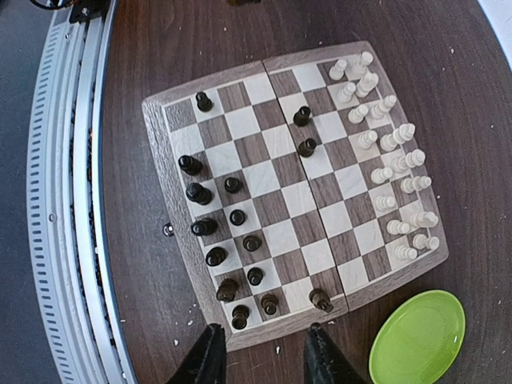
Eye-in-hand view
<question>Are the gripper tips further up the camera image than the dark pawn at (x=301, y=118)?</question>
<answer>No</answer>
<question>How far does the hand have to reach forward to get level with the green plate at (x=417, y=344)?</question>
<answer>10.8 cm</answer>
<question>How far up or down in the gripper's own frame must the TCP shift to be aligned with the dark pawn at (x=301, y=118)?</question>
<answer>Up 4.9 cm</answer>
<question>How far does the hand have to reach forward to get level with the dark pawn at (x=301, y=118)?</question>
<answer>19.8 cm</answer>
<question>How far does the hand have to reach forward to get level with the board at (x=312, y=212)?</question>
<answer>17.2 cm</answer>
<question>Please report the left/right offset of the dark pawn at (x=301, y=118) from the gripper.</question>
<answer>Right 3.7 cm</answer>
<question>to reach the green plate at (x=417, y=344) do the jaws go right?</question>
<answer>Yes</answer>
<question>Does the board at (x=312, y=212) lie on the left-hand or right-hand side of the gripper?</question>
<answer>Right</answer>
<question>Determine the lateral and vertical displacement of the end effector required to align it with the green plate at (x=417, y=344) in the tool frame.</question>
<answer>Right 20.2 cm, then down 20.6 cm</answer>
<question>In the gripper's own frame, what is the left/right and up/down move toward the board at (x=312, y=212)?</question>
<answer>Right 4.9 cm, then down 4.0 cm</answer>
